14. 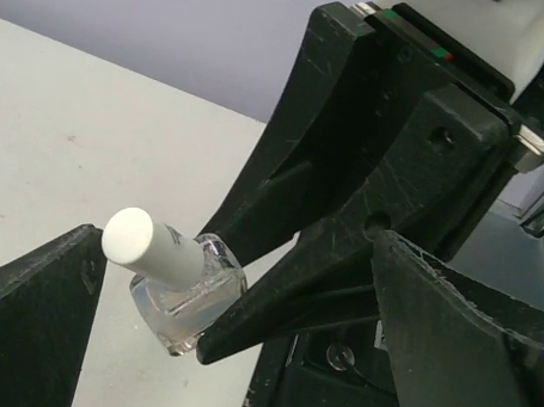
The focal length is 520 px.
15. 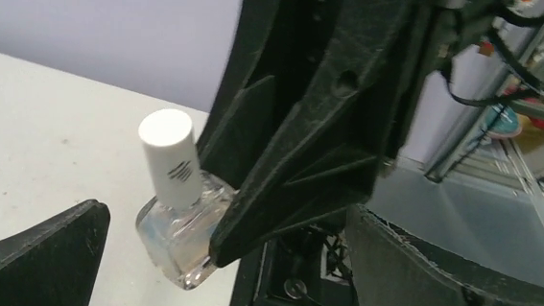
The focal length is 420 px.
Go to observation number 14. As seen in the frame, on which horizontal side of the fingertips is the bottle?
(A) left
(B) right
A
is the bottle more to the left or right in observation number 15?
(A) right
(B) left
B
